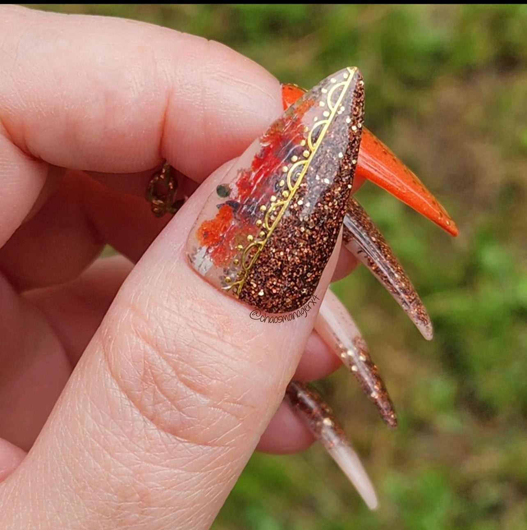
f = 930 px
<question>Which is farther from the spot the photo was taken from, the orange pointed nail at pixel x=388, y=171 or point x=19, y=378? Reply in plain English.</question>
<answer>As for the orange pointed nail at pixel x=388, y=171 and point x=19, y=378, the farther away is point x=19, y=378.</answer>
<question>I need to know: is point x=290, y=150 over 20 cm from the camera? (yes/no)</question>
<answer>No</answer>
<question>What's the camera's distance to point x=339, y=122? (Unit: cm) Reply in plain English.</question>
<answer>In camera coordinates, point x=339, y=122 has a depth of 9.6 cm.</answer>
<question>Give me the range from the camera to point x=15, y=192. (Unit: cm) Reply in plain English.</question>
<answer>Measured from the camera, point x=15, y=192 is 11.5 cm away.</answer>
